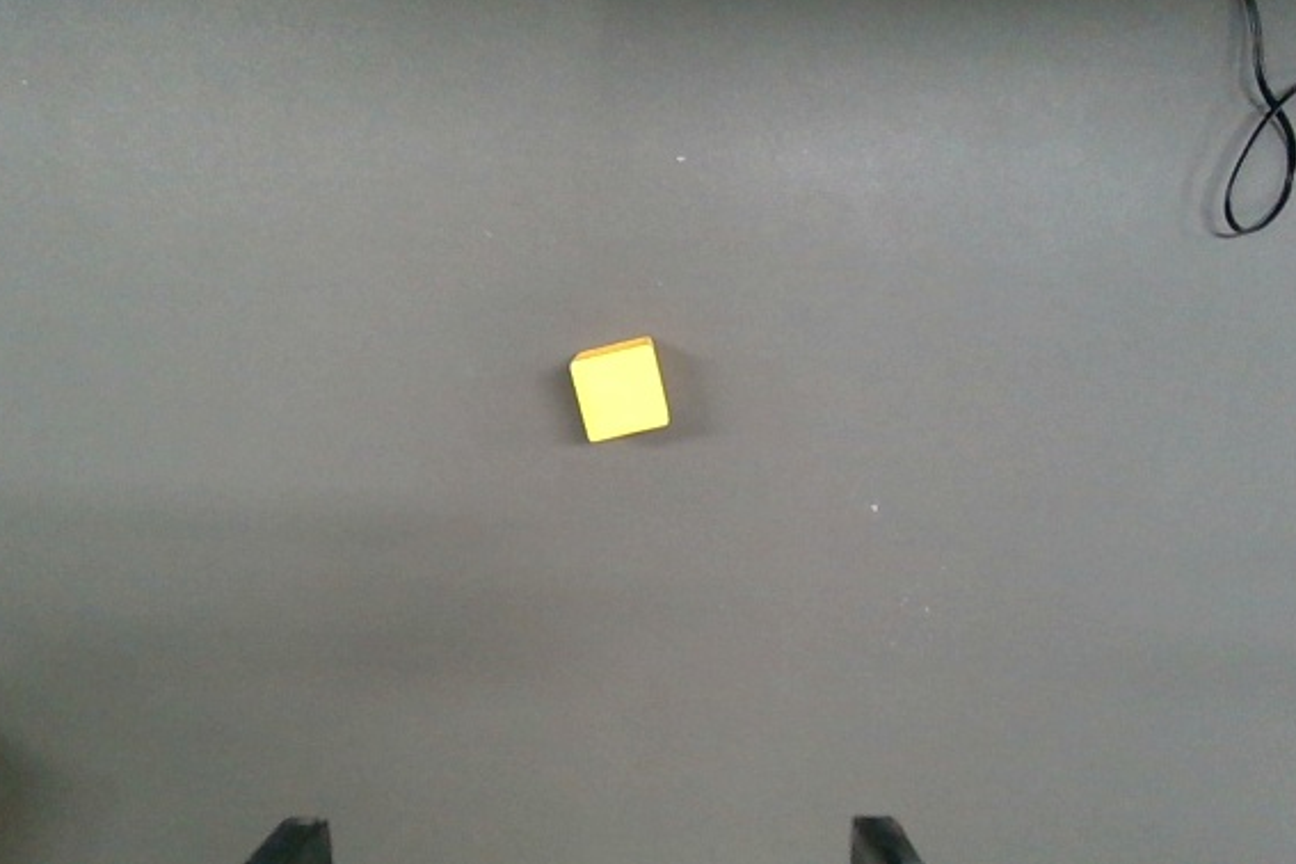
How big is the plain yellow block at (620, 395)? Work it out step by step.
Actual span ≈ 5.3 cm
Edges: (609, 347), (629, 434)
Span in pixels = sqrt((629 - 609)^2 + (434 - 347)^2) = 89 px
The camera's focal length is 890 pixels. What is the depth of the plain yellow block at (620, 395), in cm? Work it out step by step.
Depth = focal length * actual span / span in pixels = 890 * 5.3 / 89 = 53.0 cm
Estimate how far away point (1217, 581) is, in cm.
61.3
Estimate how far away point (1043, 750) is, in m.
0.653
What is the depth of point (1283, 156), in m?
0.532
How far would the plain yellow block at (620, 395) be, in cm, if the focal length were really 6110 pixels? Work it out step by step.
Depth = focal length * actual span / span in pixels = 6110 * 5.3 / 89 = 363.9 cm
